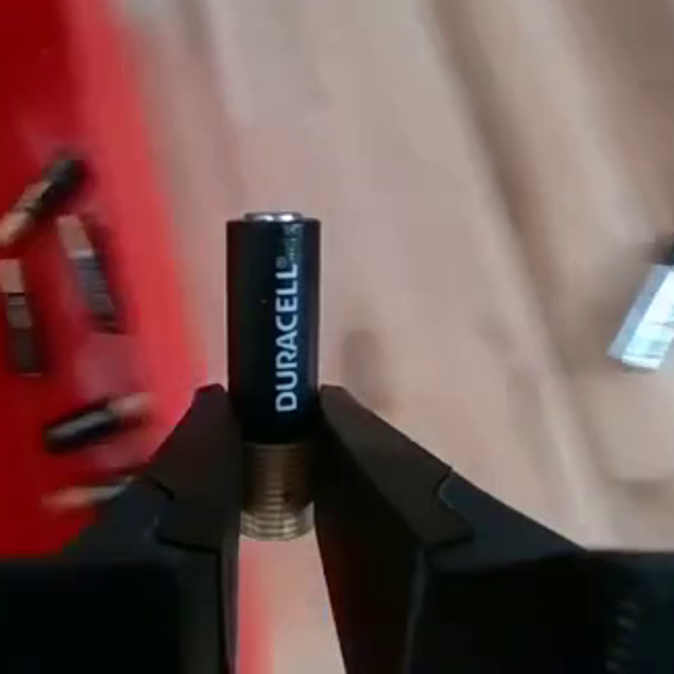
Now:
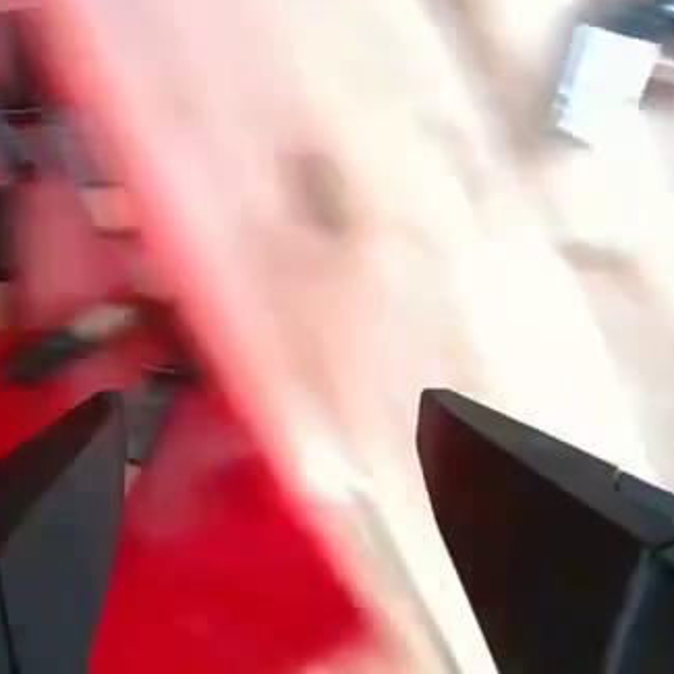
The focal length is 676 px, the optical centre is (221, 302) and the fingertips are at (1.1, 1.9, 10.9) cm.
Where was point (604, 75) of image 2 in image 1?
[656, 304]
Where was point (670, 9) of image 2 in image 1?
out of view
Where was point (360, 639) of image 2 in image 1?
out of view
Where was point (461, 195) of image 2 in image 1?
[501, 391]
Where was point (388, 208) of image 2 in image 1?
[427, 389]
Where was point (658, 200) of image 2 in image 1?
out of view
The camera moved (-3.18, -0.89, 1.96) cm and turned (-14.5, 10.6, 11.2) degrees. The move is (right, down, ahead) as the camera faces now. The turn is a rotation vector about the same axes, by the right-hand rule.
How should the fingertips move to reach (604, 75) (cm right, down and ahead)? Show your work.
Match in image 1: (656, 304)
Lens distortion: small
With the camera's turn undone = (656, 304) rotated by (14.5, -10.6, -11.2) degrees = (488, 68)
Disparity in x = 488 − 604 = -116 px
Pixels from centre = 488 − 221 = 267 px
Depth = (focal length × move right − pixels from centre × move ahead) / disparity = (676 × (-3.18) − 267 × 1.96) / (-116) = (-2149.68 − 523.32) / (-116) = -2673 / (-116) = 23.0 cm
Right of the camera ≈ 13.2 cm
Down from the camera ≈ -7.8 cm
From the fingertips = (right, down, depth) − fingertips = (13.2, -7.8, 23.0) − (1.1, 1.9, 10.9) = (12.1, -9.7, 12.1) cm
Would the fingertips close on that exact spot? no
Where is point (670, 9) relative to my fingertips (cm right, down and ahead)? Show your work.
Match in image 1: out of view, so can't triangulate
Depth by eye ≈ 22.4 cm
Right of the camera ≈ 15.1 cm
Down from the camera ≈ -9.8 cm
From the fingertips = (right, down, depth) − fingertips = (15.1, -9.8, 22.4) − (1.1, 1.9, 10.9) = (14.0, -11.7, 11.5) cm
Would the fingertips close on that exact spot? no
